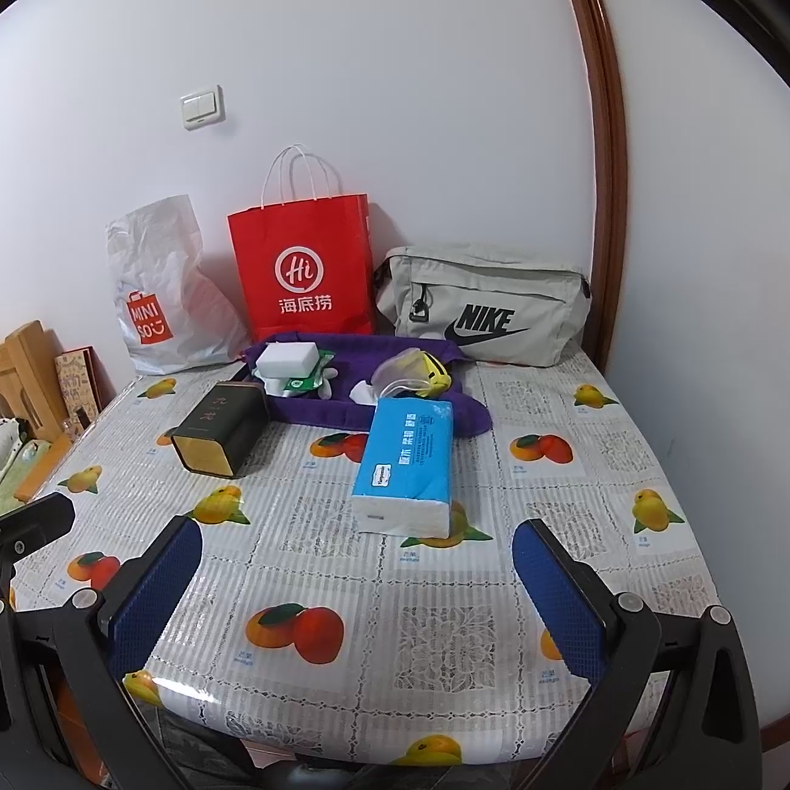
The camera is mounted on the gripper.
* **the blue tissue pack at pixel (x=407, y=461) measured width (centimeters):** 8.5
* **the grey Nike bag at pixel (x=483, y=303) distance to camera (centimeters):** 56.1
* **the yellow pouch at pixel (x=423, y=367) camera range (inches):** 20.5
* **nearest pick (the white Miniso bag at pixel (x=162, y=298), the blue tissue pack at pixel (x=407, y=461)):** blue tissue pack
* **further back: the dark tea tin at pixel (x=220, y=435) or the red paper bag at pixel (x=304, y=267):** red paper bag
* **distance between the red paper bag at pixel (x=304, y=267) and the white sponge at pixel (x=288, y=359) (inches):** 7.6
